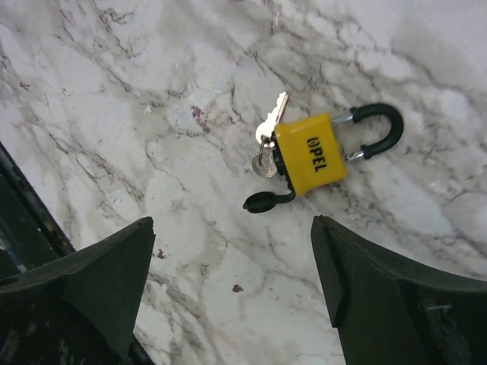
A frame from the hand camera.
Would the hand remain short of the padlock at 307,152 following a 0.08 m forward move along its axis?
No.
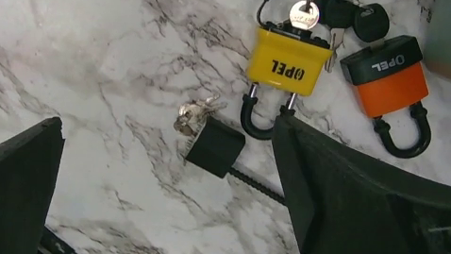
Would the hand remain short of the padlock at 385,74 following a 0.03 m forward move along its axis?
Yes.
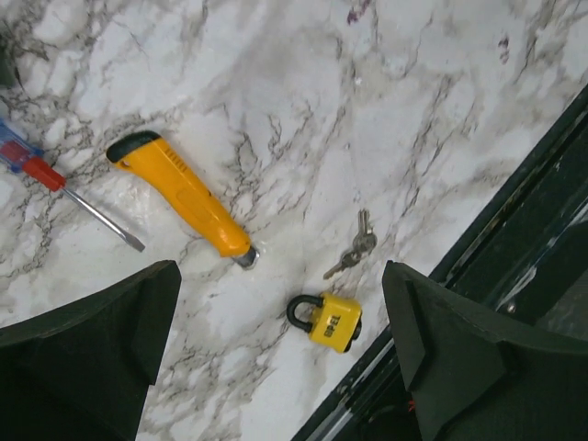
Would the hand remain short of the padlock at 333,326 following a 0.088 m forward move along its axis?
No.
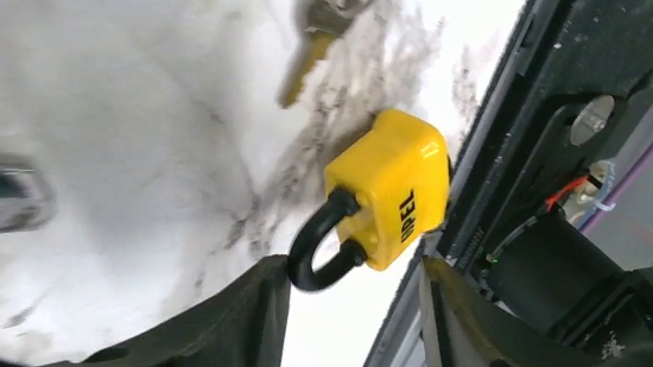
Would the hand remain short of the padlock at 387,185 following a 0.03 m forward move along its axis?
No.
